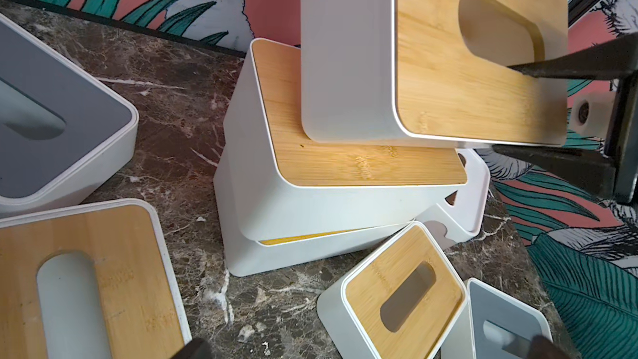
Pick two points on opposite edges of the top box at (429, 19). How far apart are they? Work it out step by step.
Physical span ~ 19.1 cm
Opposite edges: (301, 19), (566, 19)
Span in the image = 566 - 301 = 265 px
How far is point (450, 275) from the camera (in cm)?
44.3
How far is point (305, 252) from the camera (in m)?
0.34
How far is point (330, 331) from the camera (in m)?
0.36
